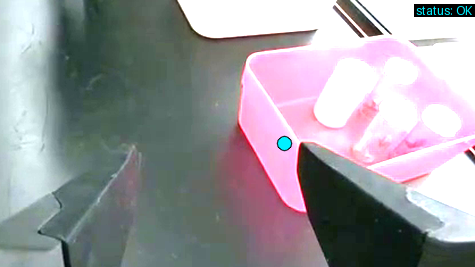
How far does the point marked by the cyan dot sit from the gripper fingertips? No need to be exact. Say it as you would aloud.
One hundred seventy-two millimetres
